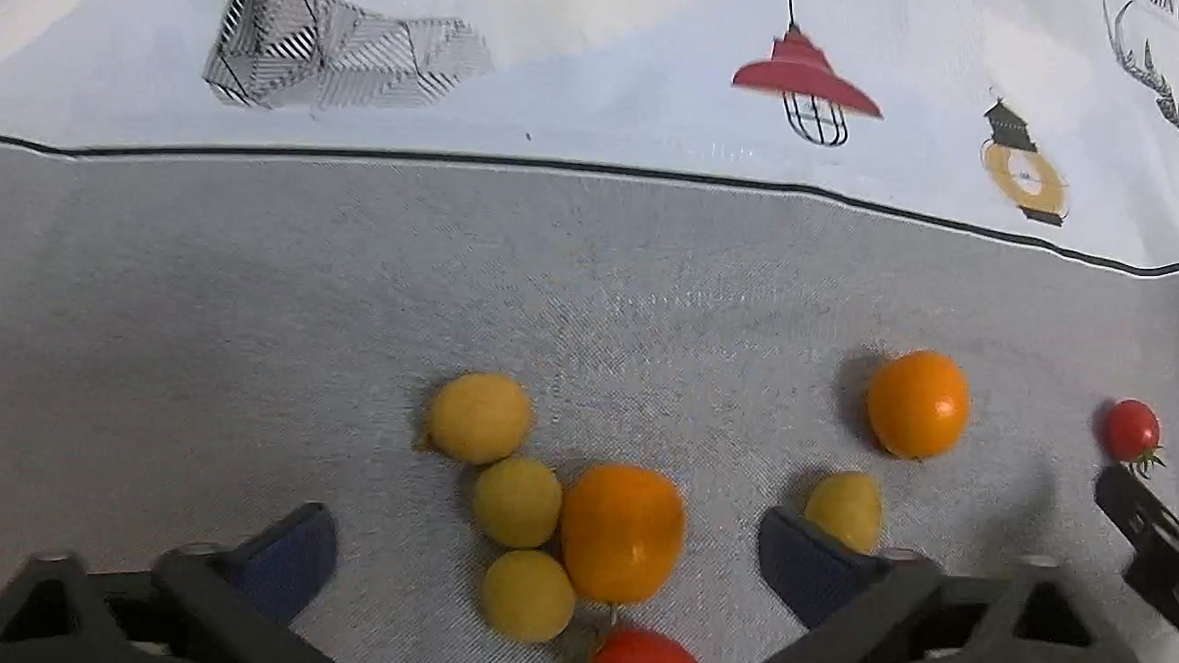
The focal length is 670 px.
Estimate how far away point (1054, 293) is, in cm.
25.9
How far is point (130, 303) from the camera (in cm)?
20.3
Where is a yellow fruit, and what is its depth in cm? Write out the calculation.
Position in the image: (530, 598)
Edge pixels: (482, 596), (575, 596)
Apparent size = 575 − 482 = 93 px
True size ≈ 2.6 cm
Depth = focal length × true size ÷ apparent size = 670 × 2.6 ÷ 93 = 18.7 cm
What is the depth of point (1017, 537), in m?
0.210
